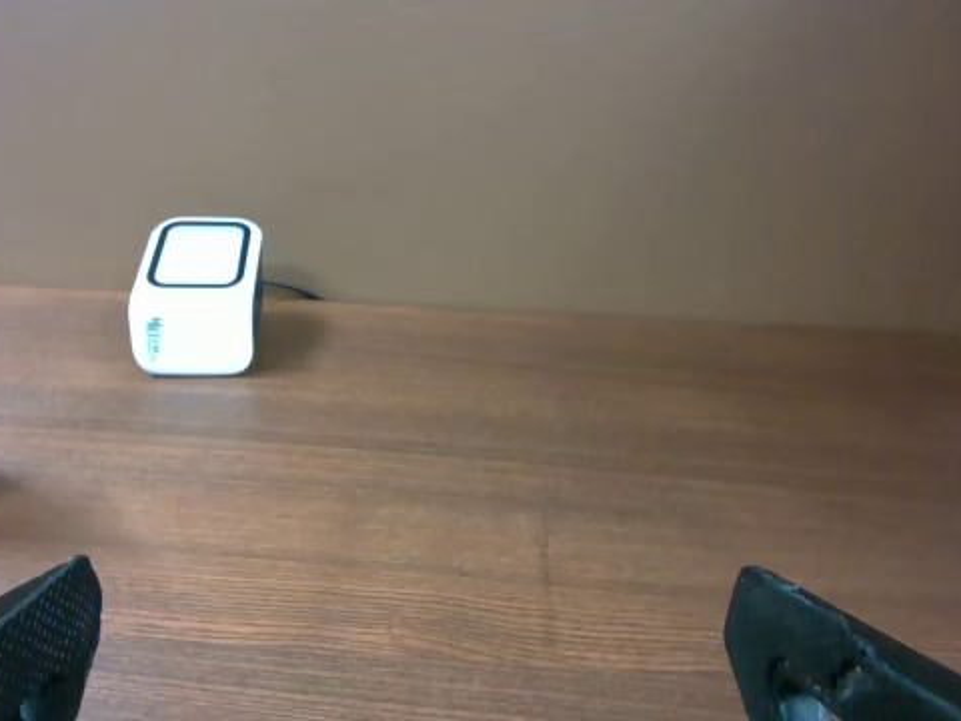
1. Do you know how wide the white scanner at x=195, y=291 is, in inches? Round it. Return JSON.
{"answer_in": 4}
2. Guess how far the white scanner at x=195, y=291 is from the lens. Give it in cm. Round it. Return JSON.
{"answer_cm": 48}
